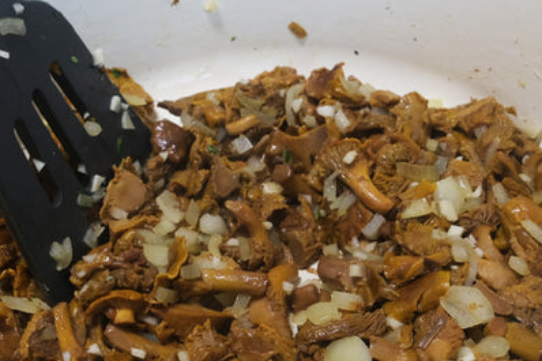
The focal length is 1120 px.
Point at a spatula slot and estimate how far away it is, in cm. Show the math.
Location: (38, 162)
Edges: (18, 121), (57, 203)
Apparent size = sqrt((57 - 18)^2 + (203 - 121)^2) = 91 px
Physical size ≈ 2.3 cm
Distance from the camera = focal length * physical size / apparent size = 1120 * 2.3 / 91 = 28.3 cm
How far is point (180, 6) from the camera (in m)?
0.32
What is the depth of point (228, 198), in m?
0.31
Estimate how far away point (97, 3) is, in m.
0.31
